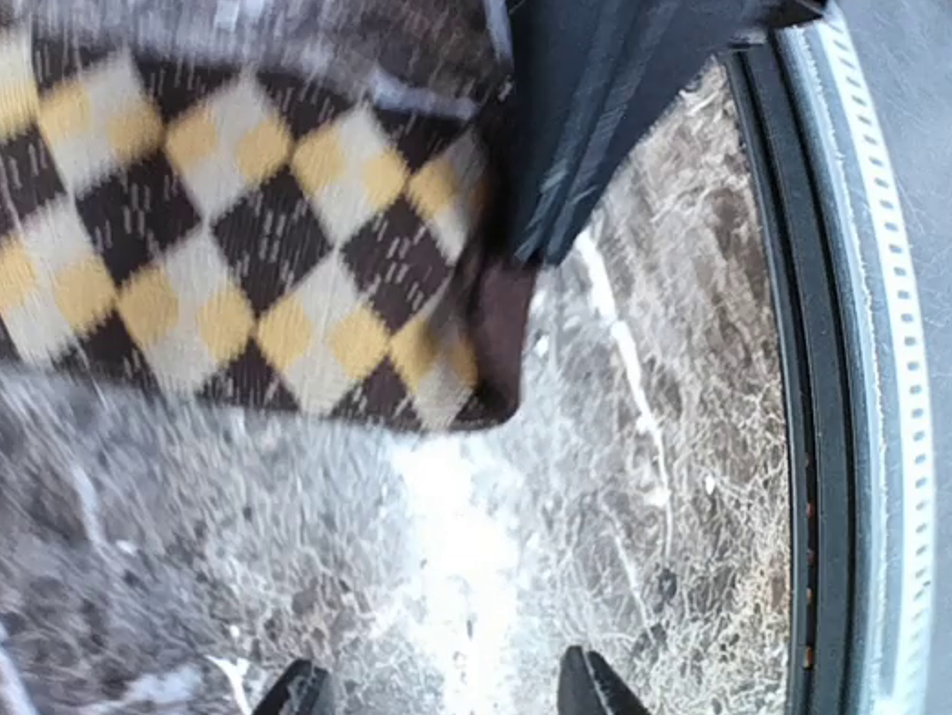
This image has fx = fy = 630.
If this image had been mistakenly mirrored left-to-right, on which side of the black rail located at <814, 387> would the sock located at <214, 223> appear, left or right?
right
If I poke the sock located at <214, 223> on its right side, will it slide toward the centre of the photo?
no
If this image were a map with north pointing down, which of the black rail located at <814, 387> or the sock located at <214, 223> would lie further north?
the black rail
